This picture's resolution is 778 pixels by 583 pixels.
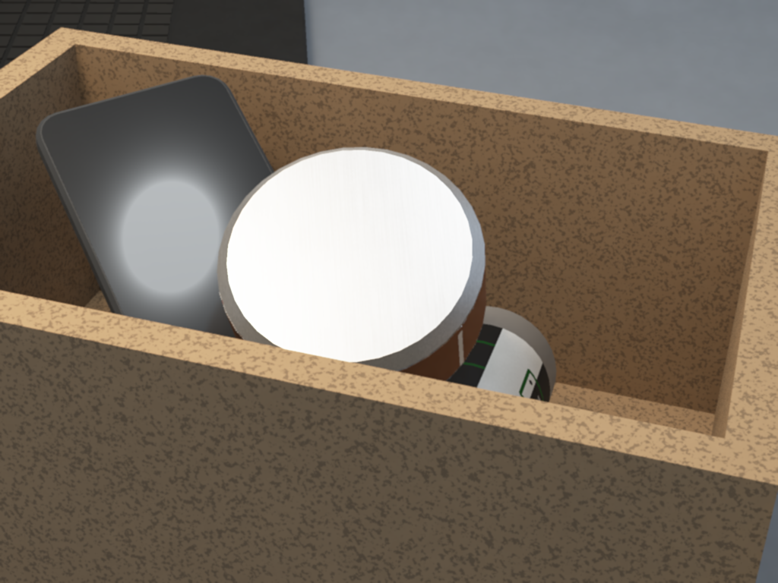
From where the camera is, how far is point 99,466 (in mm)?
386

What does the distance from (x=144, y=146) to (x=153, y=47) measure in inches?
2.99

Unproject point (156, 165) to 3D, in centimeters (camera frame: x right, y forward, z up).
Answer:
(-8.2, 47.4, 4.4)

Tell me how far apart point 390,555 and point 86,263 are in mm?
264

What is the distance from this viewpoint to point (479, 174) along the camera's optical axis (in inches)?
20.20

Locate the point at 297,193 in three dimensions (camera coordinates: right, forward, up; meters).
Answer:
(-0.029, 0.431, 0.032)

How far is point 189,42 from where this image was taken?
82.7 cm

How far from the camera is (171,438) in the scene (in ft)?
1.219

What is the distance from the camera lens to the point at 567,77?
2.721 ft

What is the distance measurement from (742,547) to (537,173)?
207 mm

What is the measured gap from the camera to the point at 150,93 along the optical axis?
1.605 ft

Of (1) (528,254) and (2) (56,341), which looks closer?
(2) (56,341)

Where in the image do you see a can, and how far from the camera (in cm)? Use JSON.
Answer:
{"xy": [358, 263], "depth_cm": 41.7}

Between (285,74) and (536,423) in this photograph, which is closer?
(536,423)

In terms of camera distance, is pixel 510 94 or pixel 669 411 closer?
pixel 669 411

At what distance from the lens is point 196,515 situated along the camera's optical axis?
15.12 inches

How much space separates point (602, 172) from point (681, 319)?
68mm

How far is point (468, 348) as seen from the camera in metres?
0.428
